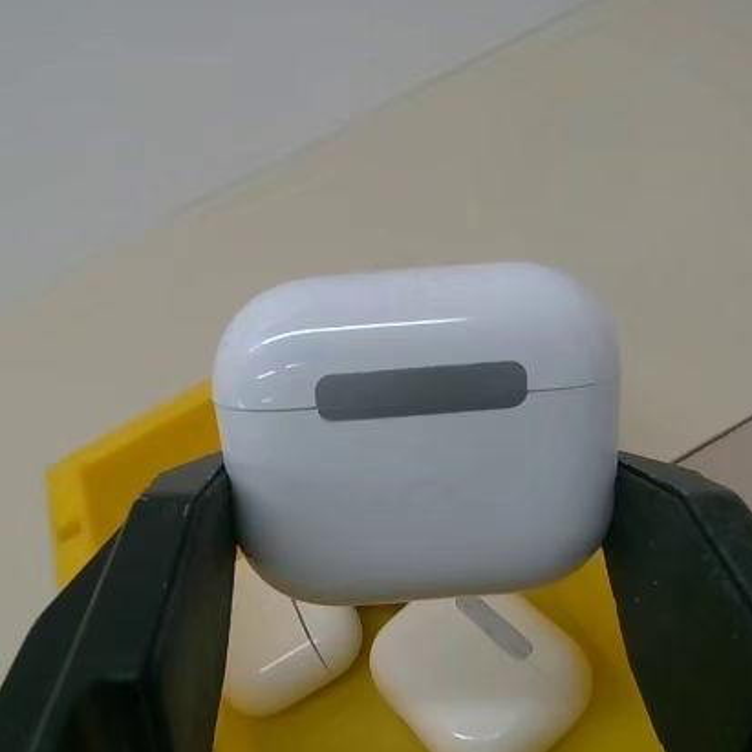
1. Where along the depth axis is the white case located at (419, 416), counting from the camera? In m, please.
0.085m
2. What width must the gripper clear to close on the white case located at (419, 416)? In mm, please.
47mm
